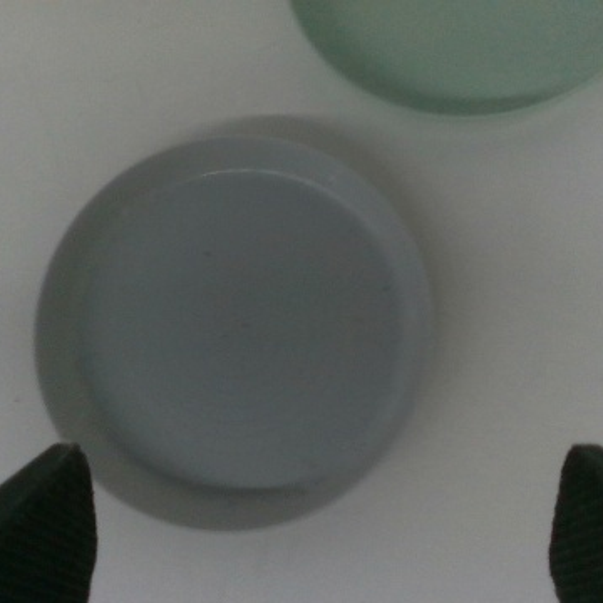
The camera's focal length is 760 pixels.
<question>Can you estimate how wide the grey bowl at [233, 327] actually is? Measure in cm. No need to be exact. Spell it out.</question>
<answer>nineteen centimetres</answer>
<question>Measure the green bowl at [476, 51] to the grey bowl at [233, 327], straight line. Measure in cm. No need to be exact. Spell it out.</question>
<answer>eighteen centimetres</answer>
